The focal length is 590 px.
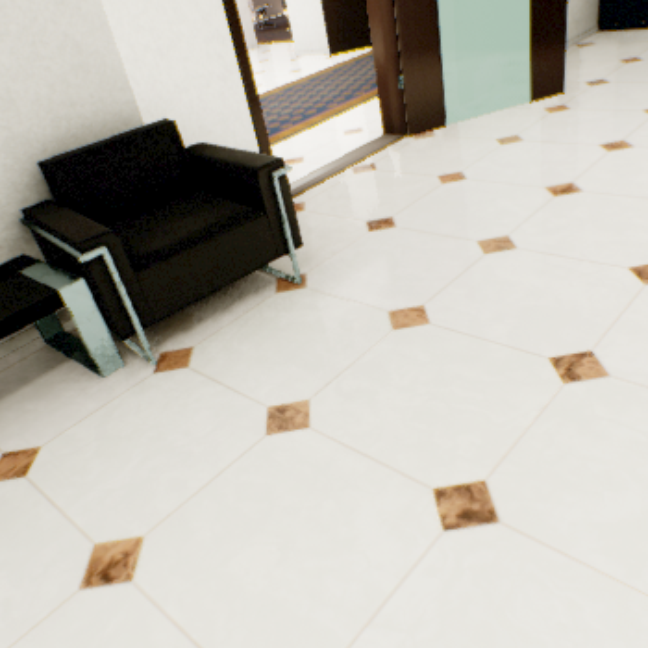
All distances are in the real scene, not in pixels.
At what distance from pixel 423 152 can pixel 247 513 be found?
11.0ft

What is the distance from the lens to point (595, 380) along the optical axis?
2.02 m

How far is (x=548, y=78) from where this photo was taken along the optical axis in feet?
16.2

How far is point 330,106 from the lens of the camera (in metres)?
6.24

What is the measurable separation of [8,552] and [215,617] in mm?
795

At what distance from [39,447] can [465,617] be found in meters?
1.73

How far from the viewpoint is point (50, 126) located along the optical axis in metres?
2.93

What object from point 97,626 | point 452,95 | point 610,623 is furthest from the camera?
point 452,95

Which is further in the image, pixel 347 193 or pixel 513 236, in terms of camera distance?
pixel 347 193

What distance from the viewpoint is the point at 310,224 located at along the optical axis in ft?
12.1

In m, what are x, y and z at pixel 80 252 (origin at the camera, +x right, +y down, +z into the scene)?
(-0.94, -0.27, 2.35)

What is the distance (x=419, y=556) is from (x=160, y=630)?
2.35 ft

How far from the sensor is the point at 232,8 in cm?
347

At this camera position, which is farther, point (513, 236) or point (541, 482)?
point (513, 236)

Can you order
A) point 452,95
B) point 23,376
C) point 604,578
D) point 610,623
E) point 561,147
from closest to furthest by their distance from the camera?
point 610,623 < point 604,578 < point 23,376 < point 561,147 < point 452,95

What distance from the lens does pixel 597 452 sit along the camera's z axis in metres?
1.75

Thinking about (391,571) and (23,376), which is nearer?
(391,571)

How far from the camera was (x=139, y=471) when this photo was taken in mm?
2076

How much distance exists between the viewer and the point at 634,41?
619 centimetres

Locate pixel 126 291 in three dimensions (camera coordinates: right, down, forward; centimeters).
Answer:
(-82, -13, 249)

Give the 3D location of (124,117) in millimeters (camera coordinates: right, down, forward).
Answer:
(-1034, -1064, 3185)

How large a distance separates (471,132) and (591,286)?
2500 mm

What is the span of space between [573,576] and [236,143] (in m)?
3.09
